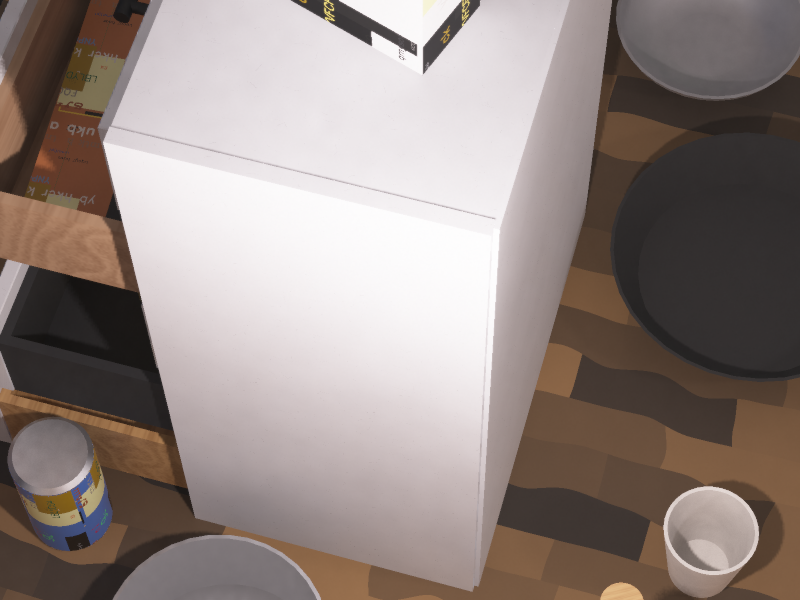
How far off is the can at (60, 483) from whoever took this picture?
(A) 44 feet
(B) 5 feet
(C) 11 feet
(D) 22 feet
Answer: B
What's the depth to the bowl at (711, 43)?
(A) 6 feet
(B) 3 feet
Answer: A
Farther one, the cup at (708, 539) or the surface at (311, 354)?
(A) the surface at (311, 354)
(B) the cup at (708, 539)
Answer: B
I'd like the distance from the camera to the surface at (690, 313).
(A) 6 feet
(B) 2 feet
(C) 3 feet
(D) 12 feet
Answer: A
